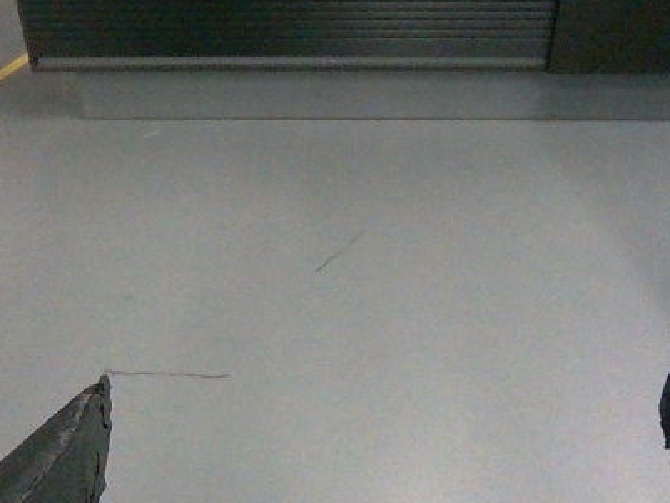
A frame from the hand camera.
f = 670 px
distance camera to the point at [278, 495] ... 806 mm
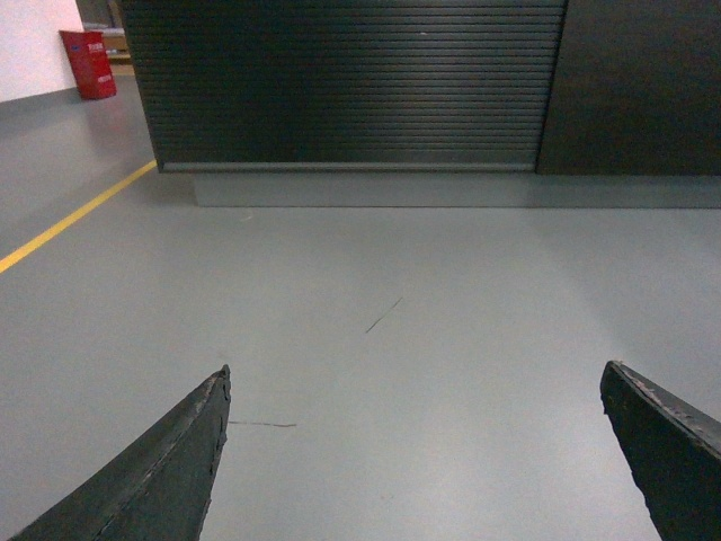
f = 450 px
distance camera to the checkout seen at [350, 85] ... 1487 mm
